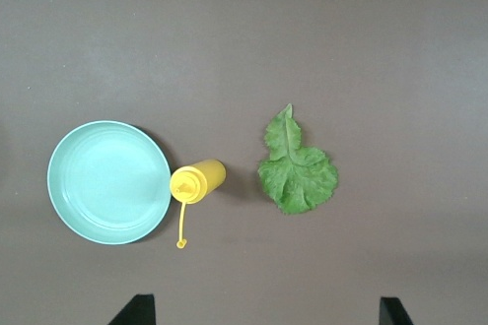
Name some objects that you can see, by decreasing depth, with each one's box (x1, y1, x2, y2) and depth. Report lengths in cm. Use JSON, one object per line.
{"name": "turquoise plate", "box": [47, 121, 171, 244], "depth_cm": 61.6}
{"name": "green leaf", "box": [258, 104, 338, 214], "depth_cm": 60.5}
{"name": "yellow squeeze bottle", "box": [170, 160, 226, 249], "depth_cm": 46.6}

